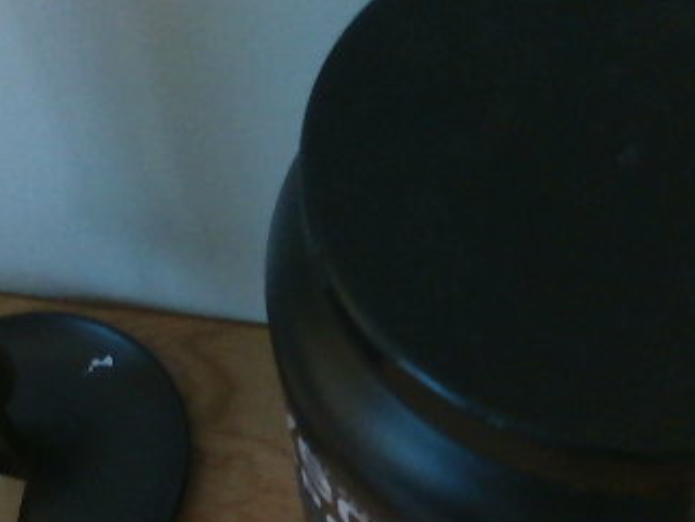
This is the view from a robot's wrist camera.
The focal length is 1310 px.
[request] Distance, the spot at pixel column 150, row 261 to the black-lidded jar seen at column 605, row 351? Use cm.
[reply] 25.1 centimetres
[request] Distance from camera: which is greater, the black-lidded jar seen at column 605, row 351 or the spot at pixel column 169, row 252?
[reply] the spot at pixel column 169, row 252
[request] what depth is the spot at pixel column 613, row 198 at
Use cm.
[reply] 21.7 centimetres
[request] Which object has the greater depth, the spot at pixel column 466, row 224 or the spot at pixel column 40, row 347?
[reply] the spot at pixel column 40, row 347
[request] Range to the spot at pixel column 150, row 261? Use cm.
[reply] 43.1 centimetres
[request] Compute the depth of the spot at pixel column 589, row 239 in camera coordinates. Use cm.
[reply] 21.4 centimetres
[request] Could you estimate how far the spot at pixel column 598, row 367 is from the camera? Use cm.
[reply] 20.3 centimetres
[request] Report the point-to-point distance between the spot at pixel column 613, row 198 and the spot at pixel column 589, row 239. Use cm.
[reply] 0.9 centimetres
